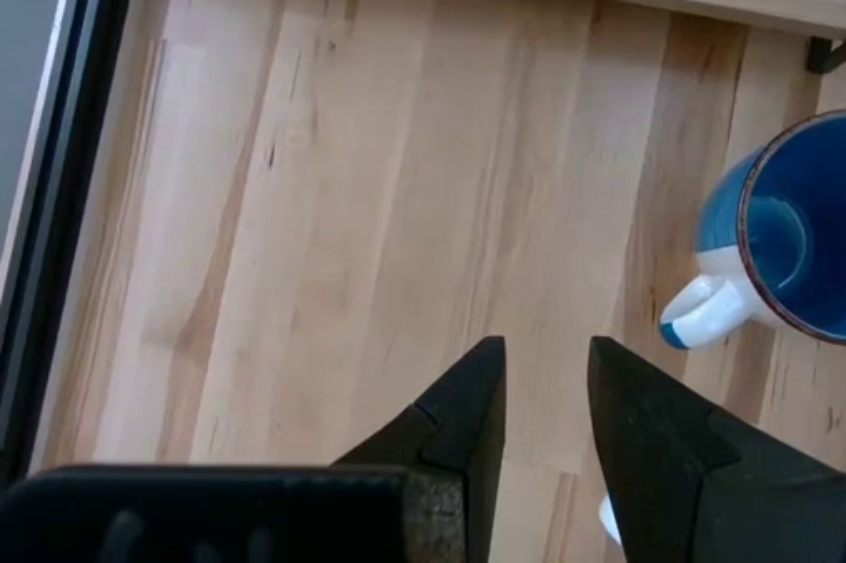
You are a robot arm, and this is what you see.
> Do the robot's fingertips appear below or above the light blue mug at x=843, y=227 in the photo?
The robot's fingertips appear below the light blue mug at x=843, y=227 in the photo.
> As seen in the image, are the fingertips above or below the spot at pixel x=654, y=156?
In the image, the fingertips are below the spot at pixel x=654, y=156.
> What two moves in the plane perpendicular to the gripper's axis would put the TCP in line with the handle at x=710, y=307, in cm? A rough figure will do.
The sideways and vertical offset from the gripper's axis to the handle at x=710, y=307 is 7 cm to the right and 3 cm down.
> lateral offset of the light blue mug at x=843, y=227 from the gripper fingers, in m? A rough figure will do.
0.15 m to the right.
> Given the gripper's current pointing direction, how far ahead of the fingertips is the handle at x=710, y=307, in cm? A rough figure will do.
Looks like 10 cm.
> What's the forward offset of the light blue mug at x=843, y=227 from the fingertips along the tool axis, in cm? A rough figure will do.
Roughly 15 cm.
